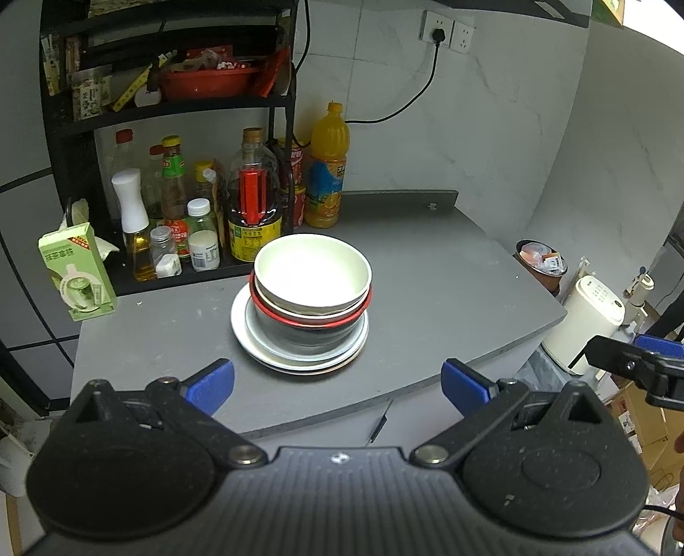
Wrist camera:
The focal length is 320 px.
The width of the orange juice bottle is 6.8 cm.
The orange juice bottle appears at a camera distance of 57.5 cm.
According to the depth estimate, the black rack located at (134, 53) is 35.5 cm from the camera.
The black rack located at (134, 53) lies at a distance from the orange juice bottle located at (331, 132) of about 42.1 cm.
